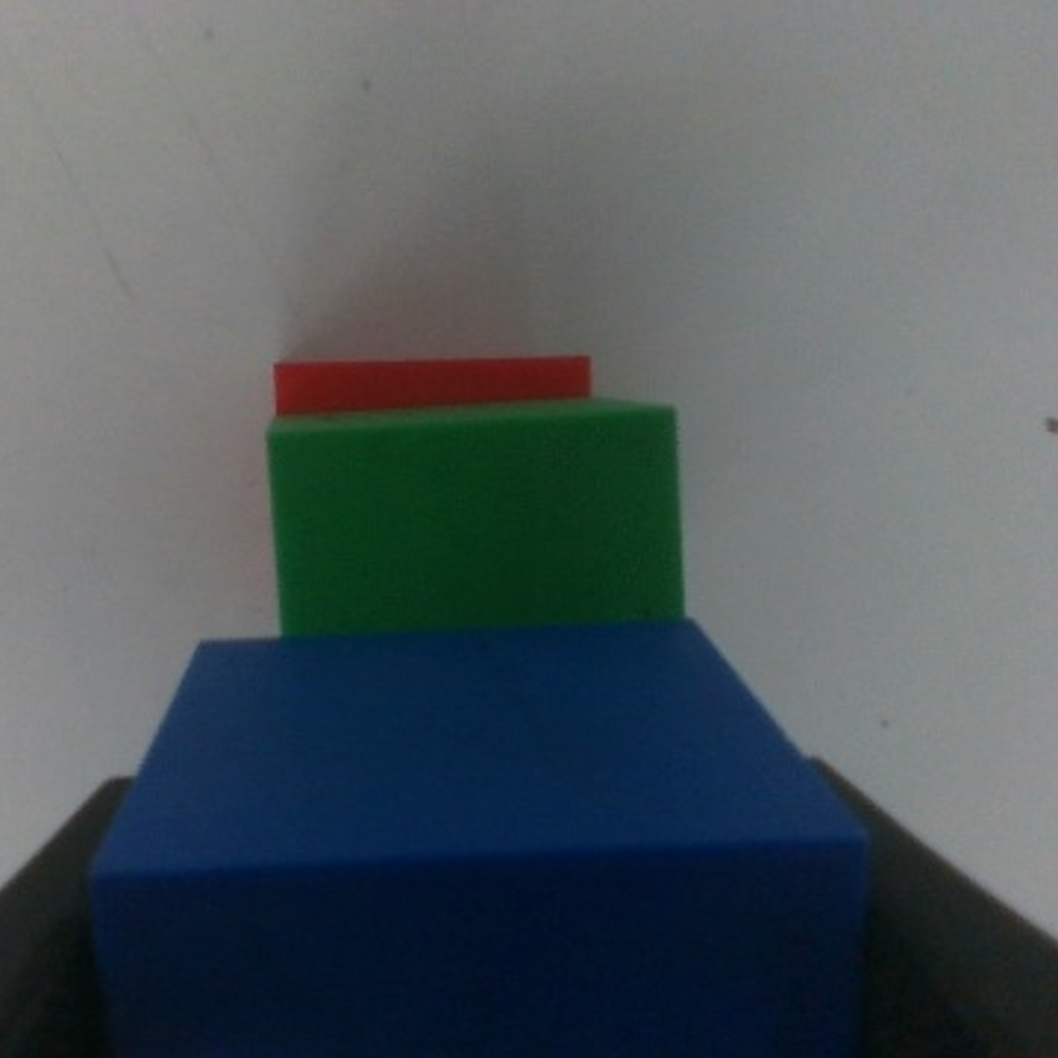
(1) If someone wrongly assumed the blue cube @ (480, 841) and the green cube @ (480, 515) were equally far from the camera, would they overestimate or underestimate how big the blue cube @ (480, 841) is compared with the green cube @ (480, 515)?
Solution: overestimate
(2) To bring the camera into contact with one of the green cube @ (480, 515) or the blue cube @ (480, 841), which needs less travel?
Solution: the blue cube
